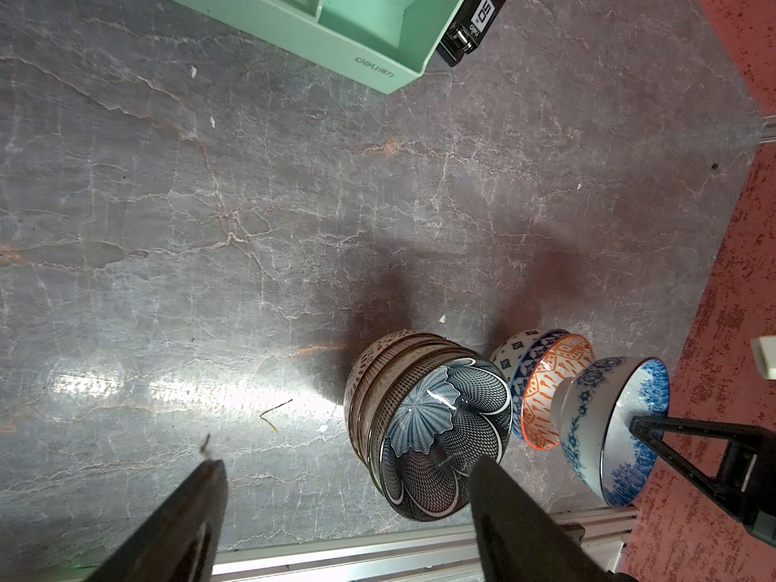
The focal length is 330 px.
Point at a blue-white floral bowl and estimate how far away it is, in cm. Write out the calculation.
Pixel: (620, 389)
Endpoints: (608, 504), (611, 357)
Size in the image = sqrt((611 - 608)^2 + (504 - 357)^2) = 147 px
Physical size: about 11.3 cm
Distance = focal length * physical size / size in the image = 330 * 11.3 / 147 = 25.4 cm
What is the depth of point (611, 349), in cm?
50.3
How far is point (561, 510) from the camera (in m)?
0.530
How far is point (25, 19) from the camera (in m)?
0.176
